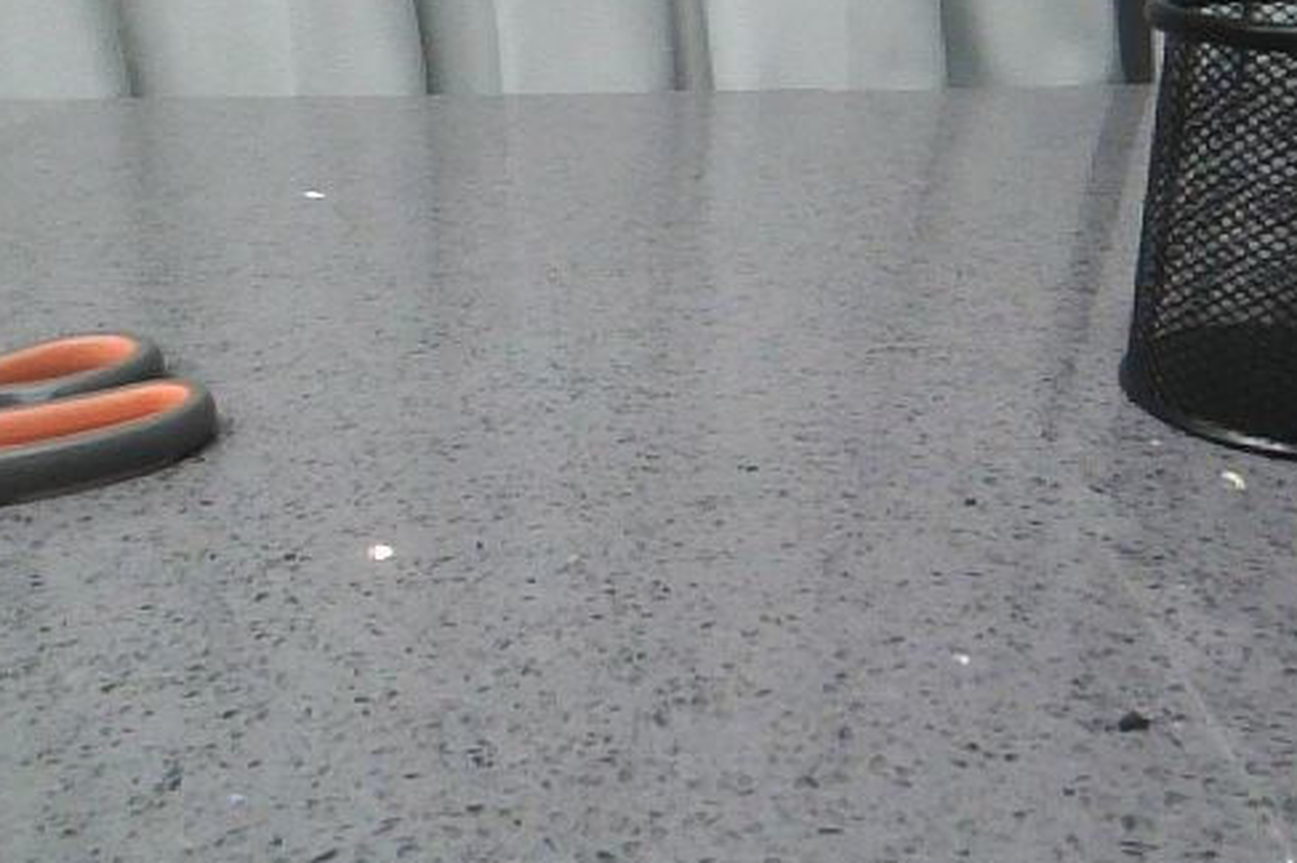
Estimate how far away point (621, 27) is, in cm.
69.6
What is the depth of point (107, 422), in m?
0.31
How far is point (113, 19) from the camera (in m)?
0.70
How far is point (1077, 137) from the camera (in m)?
0.75
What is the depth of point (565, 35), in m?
0.69
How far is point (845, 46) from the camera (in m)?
0.69
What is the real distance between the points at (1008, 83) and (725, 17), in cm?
16.9
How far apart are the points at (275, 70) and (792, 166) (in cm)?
29.6
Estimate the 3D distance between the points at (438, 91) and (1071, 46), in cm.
36.0
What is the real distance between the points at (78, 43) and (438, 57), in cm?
18.7
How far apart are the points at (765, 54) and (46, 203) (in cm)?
40.3
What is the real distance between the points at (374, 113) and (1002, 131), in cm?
35.4
